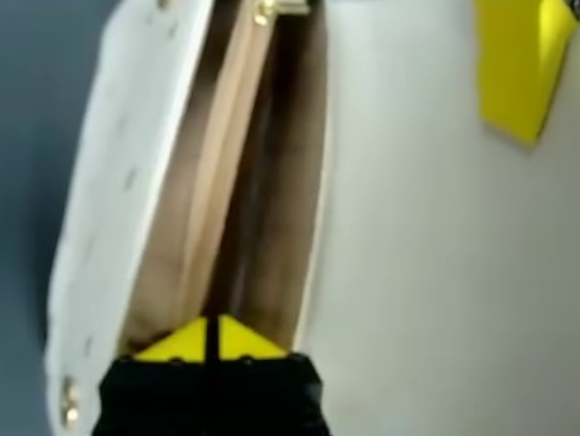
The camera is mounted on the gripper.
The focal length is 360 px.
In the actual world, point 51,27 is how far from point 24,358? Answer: I'd say 7.5 in.
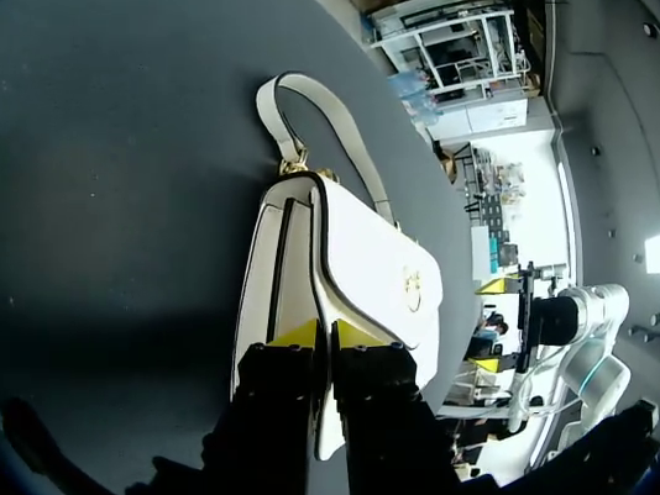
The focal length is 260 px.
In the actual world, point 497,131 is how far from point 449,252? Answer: I'd say 188.7 in.
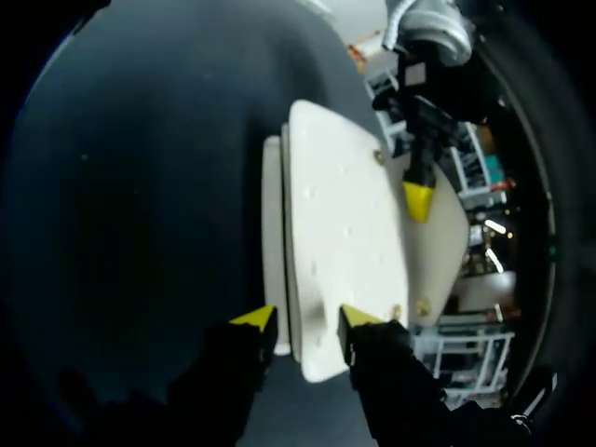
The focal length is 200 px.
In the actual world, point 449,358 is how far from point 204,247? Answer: I'd say 154.8 in.
